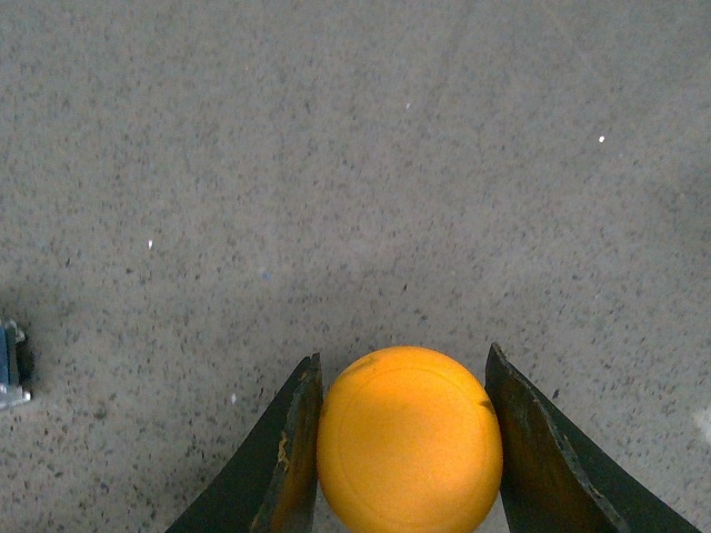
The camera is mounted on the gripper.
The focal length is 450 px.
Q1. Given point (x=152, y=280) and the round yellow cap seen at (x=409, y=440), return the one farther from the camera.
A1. Point (x=152, y=280) is farther.

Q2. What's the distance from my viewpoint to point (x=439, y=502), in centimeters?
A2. Looks like 7.7 cm.

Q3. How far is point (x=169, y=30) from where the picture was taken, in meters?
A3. Point (x=169, y=30) sits about 0.287 m away.

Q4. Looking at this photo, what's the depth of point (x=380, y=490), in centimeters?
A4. The camera is 7.8 cm from point (x=380, y=490).

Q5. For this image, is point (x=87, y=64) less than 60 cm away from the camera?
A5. yes

